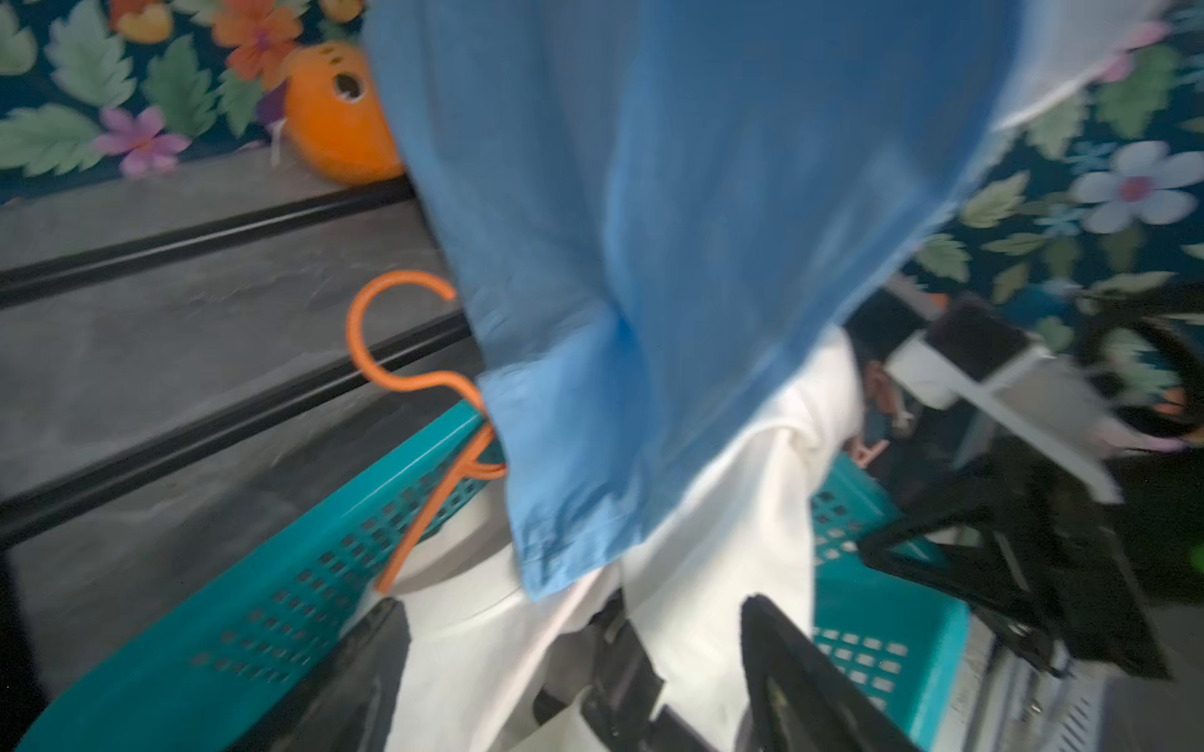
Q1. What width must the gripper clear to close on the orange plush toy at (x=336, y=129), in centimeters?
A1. Somewhere near 8 cm.

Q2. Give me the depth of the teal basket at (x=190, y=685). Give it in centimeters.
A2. Around 16 cm.

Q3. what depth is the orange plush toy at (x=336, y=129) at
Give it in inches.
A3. That's 14 in.

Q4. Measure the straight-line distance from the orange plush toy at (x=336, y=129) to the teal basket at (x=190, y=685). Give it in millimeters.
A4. ~362 mm

